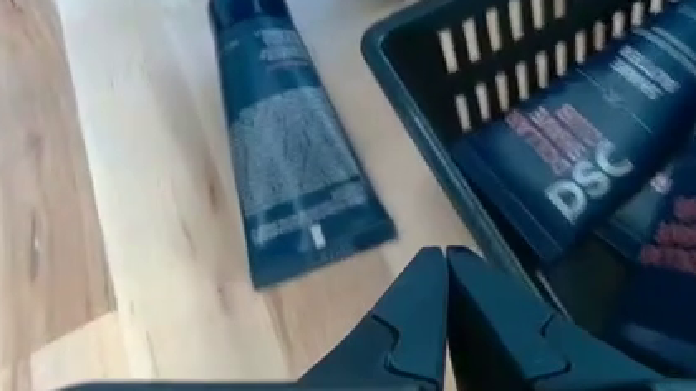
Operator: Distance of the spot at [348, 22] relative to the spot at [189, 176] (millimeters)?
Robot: 84 millimeters
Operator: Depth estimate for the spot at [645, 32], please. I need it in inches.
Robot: 5.6 inches
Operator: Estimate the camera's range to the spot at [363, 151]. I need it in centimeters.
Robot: 18.2 centimeters
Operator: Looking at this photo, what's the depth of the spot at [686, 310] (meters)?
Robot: 0.109 meters
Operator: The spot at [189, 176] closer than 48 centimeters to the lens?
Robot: yep
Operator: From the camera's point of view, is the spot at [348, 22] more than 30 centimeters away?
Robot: nope
